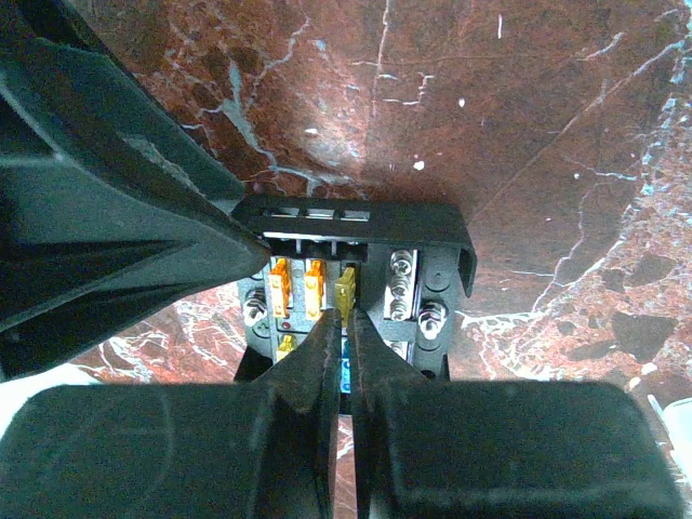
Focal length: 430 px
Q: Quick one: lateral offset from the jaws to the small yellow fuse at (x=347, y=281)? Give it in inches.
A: Right 0.2 in
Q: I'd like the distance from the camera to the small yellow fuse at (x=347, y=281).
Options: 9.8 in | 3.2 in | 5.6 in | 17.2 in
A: 5.6 in
